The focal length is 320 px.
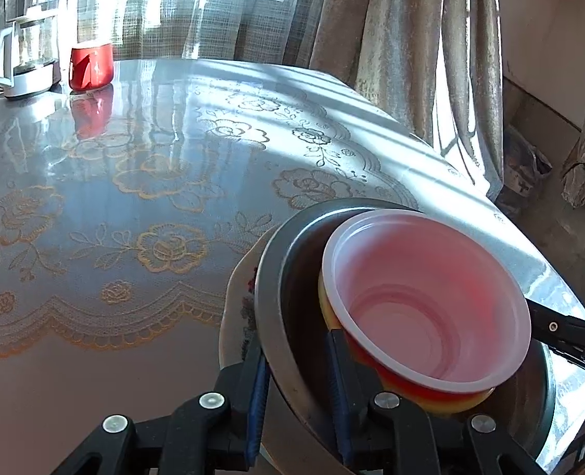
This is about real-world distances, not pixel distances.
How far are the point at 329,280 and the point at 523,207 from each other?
2.19 m

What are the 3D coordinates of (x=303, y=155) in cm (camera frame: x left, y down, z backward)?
(-1.3, -10.3, -39.6)

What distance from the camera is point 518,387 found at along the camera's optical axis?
0.13 metres

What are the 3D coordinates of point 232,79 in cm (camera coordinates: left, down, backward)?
(12.4, -33.2, -60.4)

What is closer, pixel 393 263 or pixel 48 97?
pixel 393 263

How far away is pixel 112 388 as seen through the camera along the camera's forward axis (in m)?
0.14

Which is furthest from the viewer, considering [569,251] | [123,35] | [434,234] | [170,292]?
[569,251]

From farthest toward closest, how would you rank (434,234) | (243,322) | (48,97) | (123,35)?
(123,35), (48,97), (434,234), (243,322)

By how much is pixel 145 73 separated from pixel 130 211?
1.570ft

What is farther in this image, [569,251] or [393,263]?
[569,251]

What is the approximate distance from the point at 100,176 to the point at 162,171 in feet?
0.22

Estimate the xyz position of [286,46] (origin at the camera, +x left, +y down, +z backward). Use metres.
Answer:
(0.023, -0.679, -0.992)

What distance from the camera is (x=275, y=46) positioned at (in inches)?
38.57

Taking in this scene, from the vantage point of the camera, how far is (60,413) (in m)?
0.12

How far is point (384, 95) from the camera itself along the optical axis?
0.91m

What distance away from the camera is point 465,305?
0.17 meters

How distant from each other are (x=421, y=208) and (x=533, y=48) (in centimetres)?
205.1

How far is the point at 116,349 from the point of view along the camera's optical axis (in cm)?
16.2

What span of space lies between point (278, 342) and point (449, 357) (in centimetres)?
11.3

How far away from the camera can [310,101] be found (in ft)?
1.93

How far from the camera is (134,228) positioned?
239 millimetres

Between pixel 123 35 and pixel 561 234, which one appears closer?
pixel 123 35

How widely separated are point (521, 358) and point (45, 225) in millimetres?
344
